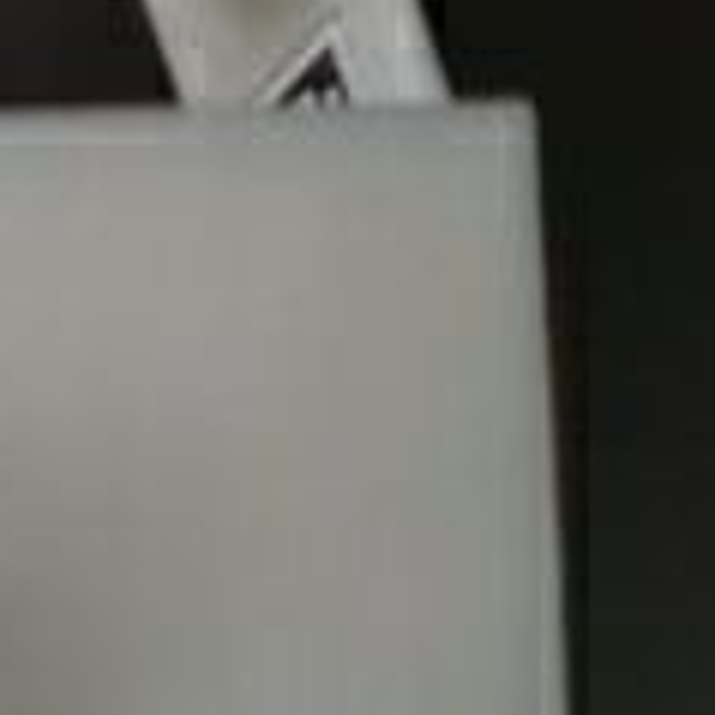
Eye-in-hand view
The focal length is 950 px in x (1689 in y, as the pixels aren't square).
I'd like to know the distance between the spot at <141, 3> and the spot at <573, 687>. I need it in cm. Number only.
14.5
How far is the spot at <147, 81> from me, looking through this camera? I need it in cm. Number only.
24.3
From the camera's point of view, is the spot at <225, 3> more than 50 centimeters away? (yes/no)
no
